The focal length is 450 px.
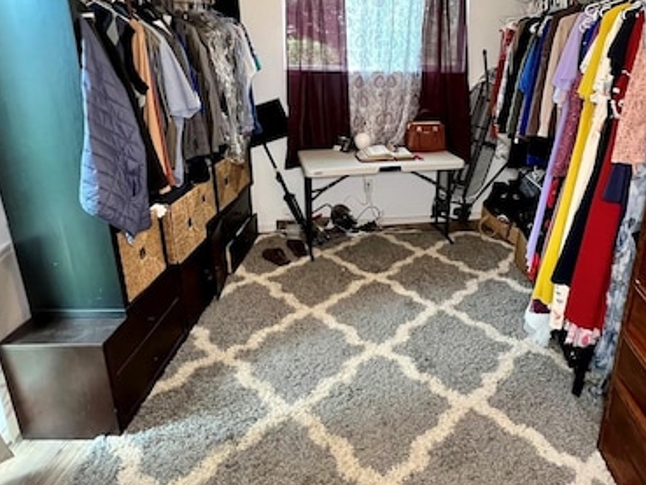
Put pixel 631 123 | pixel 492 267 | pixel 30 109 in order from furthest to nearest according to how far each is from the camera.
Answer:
pixel 492 267 → pixel 30 109 → pixel 631 123

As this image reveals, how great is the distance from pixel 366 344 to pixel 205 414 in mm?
769

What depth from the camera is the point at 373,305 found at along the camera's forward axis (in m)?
2.63

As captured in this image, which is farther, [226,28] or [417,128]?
[417,128]

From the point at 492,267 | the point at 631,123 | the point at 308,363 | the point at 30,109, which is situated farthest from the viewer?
the point at 492,267

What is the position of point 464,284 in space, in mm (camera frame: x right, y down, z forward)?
(912, 254, 2768)

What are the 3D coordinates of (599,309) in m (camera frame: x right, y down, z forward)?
(1.08, 0.26, 1.63)

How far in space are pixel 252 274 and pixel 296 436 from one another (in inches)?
53.6

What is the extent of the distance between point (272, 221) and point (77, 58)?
223 centimetres

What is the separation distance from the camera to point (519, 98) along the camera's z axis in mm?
2435

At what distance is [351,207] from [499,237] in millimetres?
1211

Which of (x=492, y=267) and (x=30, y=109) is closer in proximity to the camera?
(x=30, y=109)

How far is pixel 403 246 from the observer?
10.9 feet

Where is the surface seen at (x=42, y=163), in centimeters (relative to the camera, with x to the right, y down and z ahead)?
(-94, -29, 169)

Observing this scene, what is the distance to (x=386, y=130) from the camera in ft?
11.0

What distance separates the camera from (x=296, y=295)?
9.18 ft

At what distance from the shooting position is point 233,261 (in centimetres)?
305

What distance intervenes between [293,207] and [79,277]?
64.6 inches

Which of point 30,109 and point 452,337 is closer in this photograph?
point 30,109

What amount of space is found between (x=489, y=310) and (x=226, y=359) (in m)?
1.40

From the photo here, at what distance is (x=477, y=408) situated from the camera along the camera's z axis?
6.22 feet

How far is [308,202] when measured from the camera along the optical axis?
307 centimetres

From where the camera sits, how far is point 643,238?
1275 mm
